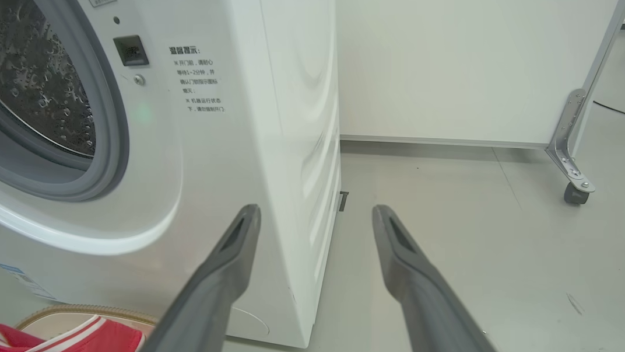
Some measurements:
Input: The white panel seen at (456, 65) and the point at (273, 293): which one is nearer to the camera? Use a full sentence.
Output: For the white panel seen at (456, 65) versus the point at (273, 293), closer to the camera is the point at (273, 293).
Input: Could you estimate how far the point at (136, 113) is from the camera, in centimetres? Use a full sentence.
Output: The point at (136, 113) is at a depth of 25.7cm.
Input: As seen in the photo, which lies farther from the camera: the caster seen at (573, 193) or the point at (42, 218)? Use a full sentence.
Output: Given the caster seen at (573, 193) and the point at (42, 218), the farther one from the lens is the caster seen at (573, 193).
